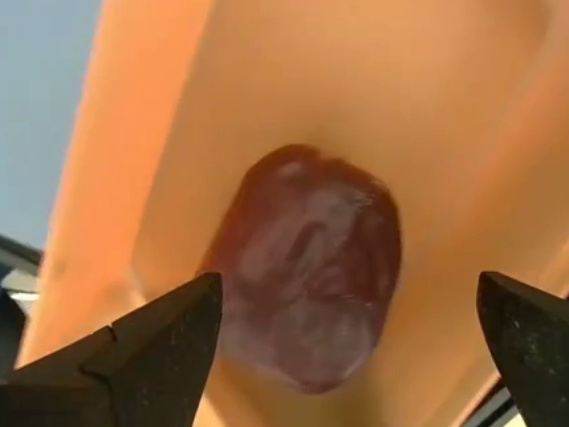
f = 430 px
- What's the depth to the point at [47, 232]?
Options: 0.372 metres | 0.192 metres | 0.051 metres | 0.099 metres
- 0.192 metres
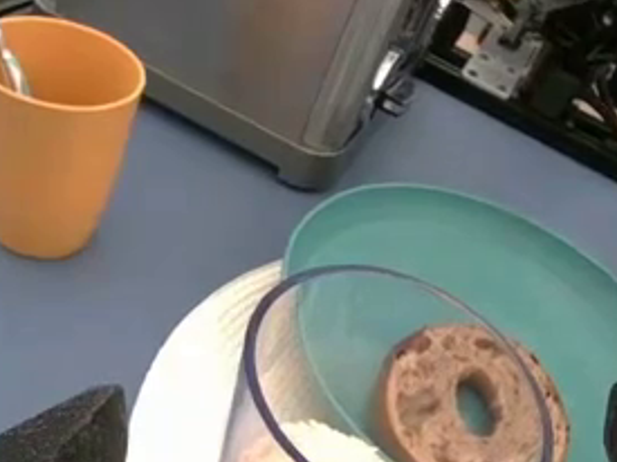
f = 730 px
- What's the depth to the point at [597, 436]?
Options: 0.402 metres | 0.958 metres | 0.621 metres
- 0.402 metres
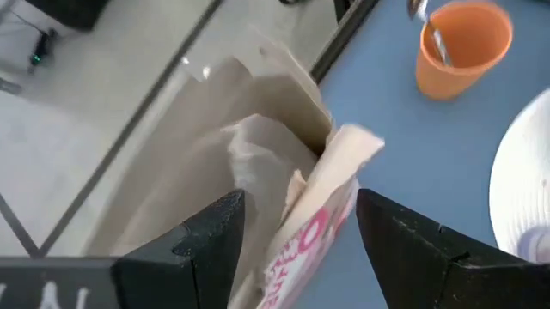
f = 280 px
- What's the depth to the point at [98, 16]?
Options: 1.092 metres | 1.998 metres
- 1.998 metres
